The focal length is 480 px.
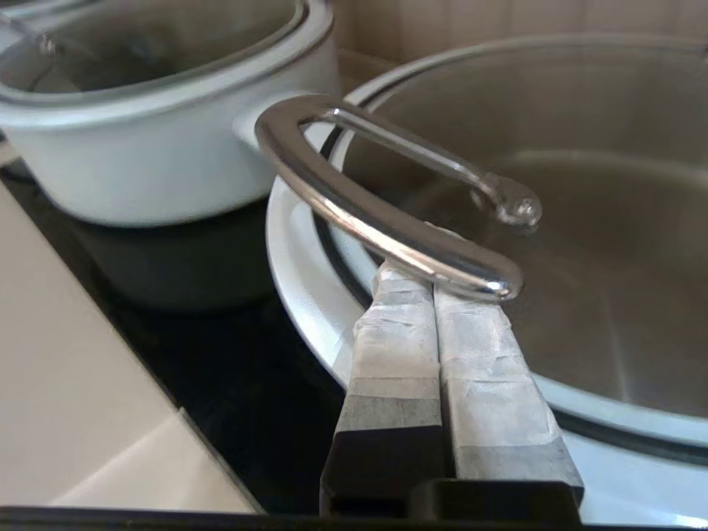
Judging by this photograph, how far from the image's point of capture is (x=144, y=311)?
368mm

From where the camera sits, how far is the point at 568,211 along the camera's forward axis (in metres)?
0.321

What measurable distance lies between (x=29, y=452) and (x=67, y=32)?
1.380ft

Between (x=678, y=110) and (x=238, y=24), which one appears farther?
(x=238, y=24)

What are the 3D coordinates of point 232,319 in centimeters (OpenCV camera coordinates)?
(-8.7, 3.9, 34.9)

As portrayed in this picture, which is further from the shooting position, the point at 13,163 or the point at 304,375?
the point at 13,163

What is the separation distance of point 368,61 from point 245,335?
43.4cm

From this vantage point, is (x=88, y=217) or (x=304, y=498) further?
(x=88, y=217)

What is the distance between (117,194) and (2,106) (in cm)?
9.9

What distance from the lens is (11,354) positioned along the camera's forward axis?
1.185 ft

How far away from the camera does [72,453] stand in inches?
11.37

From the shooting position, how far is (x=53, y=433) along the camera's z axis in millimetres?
302

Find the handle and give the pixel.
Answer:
(374, 214)

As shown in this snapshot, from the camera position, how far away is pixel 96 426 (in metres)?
0.300

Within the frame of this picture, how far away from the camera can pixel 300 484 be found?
0.814 feet

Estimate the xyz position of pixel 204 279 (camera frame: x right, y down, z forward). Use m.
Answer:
(-0.118, 0.011, 0.386)

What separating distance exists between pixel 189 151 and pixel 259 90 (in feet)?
0.239

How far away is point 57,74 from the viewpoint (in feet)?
1.455
